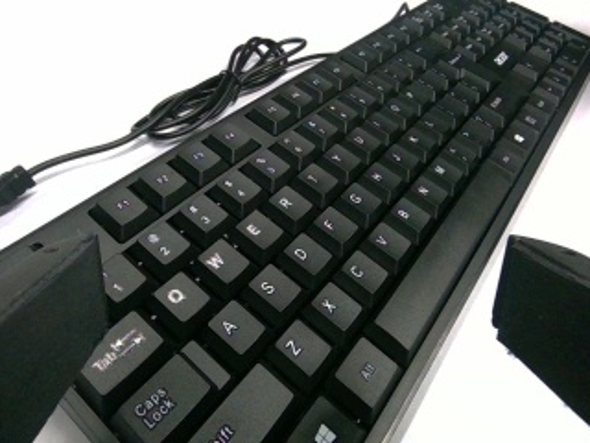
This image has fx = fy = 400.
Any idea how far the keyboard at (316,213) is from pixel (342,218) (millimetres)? Roughly 11 millimetres
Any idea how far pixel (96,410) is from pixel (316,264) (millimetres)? Roughly 81 millimetres
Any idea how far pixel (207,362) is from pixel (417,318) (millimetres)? Roughly 73 millimetres
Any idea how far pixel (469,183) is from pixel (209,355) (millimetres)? Roughly 147 millimetres
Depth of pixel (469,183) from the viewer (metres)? Roughly 0.198 metres
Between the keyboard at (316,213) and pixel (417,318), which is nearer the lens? Pixel (417,318)
